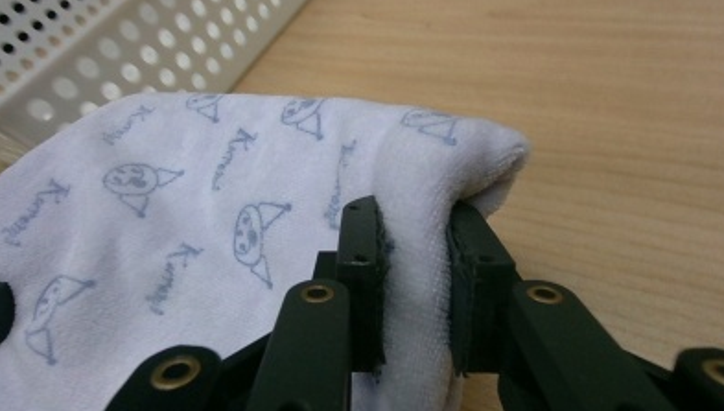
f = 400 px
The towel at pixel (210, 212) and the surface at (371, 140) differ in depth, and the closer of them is the surface at (371, 140).
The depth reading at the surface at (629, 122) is 6 in.
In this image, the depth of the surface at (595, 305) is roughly 5 in.
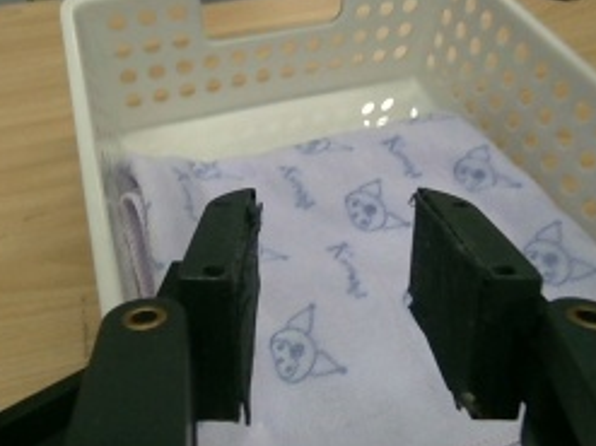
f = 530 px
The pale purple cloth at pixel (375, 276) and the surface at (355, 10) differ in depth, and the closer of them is the pale purple cloth at pixel (375, 276).
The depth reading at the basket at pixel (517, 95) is 10 in.
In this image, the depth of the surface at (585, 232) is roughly 9 in.
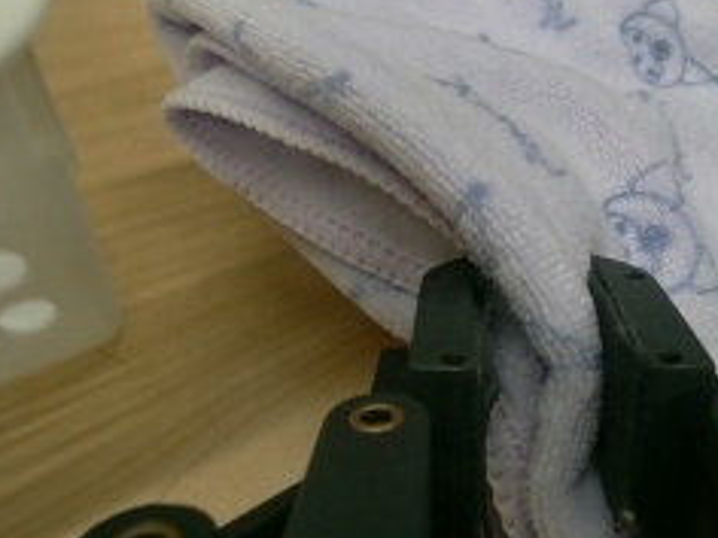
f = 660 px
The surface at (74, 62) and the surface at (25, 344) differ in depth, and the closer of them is the surface at (25, 344).
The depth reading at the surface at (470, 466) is 3 in.
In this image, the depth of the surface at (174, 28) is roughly 5 in.
